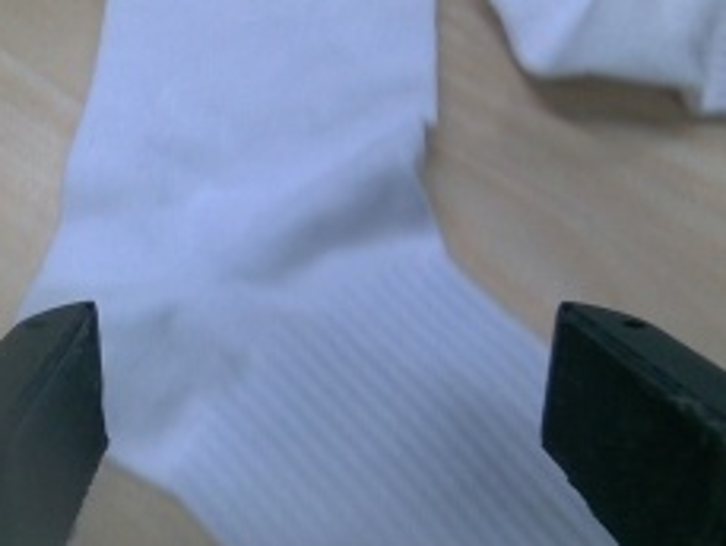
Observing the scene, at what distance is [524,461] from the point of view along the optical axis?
0.137 m

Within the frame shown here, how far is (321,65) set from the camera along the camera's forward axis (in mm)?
170

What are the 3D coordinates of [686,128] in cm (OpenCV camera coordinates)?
(7.1, -3.2, 16.7)

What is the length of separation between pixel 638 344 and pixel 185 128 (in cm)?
11.3

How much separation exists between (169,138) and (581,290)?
0.321 ft

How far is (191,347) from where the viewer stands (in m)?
0.142

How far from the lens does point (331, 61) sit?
0.170 m

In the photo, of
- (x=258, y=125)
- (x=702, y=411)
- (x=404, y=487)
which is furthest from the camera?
(x=258, y=125)

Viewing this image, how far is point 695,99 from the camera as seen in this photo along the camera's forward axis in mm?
169

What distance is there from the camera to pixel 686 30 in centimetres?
17.6

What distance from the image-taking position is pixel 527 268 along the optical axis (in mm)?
152

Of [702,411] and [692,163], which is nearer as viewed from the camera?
[702,411]

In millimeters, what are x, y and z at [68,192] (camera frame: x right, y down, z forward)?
(-69, -19, 154)

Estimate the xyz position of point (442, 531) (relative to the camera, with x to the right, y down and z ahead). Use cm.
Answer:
(1.5, 4.9, 13.2)

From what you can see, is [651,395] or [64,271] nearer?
[651,395]

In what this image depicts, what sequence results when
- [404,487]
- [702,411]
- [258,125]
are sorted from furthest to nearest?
[258,125] > [404,487] > [702,411]

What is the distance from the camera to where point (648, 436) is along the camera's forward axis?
0.082m

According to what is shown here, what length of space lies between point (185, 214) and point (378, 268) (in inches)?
1.78

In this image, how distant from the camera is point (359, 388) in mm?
141

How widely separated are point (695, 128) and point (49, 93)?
5.96 inches

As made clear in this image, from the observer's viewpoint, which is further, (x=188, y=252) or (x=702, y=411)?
(x=188, y=252)

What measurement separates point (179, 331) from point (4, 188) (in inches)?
2.23
